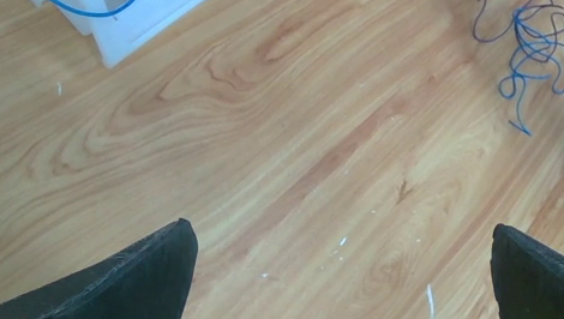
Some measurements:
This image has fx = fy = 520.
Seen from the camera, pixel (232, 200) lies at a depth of 36.0cm.
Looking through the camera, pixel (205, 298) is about 34.3cm away.
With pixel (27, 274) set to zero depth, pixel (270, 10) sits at 9.5cm.
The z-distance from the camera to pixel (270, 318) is 36.3cm.
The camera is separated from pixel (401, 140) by 43.9cm.
